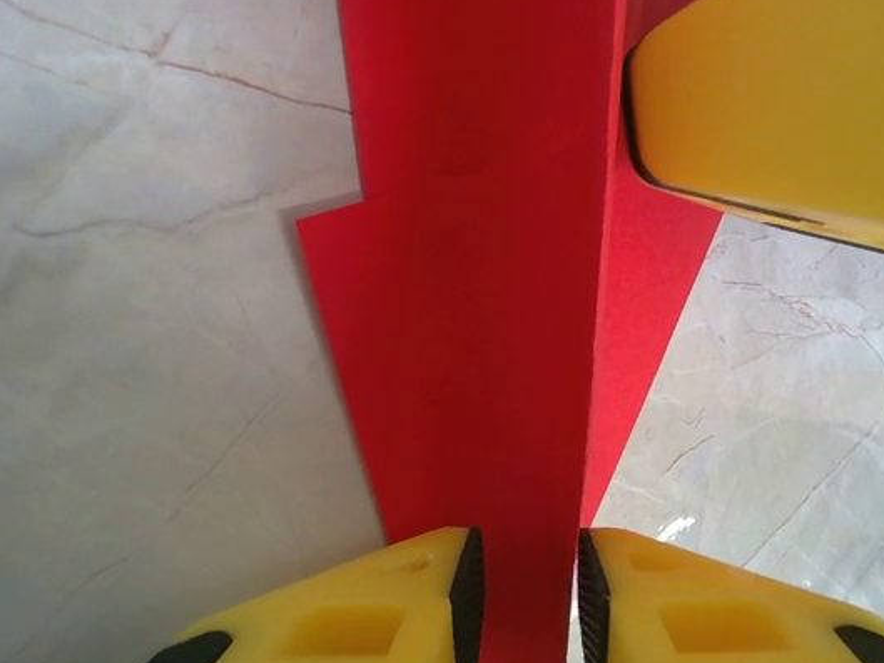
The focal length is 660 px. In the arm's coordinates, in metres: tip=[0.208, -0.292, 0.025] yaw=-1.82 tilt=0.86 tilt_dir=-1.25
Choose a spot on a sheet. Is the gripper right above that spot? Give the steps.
Sheet: at (467, 244)
Where the gripper would land: (529, 560)
Error right in the image: about -0.011 m
Error up in the image: about 0.045 m
Image right, in the arm's axes = (cos(yaw), sin(yaw)) = (cos(-1.82), sin(-1.82)) = (-0.247, -0.969)
Image up, in the arm's axes = (-sin(yaw), cos(yaw)) = (0.969, -0.247)
Move = error right * image right + error up * image up = -0.011 * (-0.247, -0.969) + 0.045 * (0.969, -0.247) = (0.046, 0.000) m
New position = tip + move = (0.208, -0.292) + (0.046, 0.000) = (0.254, -0.292) m
Distance to move = sqrt(0.046^2 + 0.000^2) = 0.046 m
Lined up (within 0.02 m)? 0.046 >= 0.02, so no
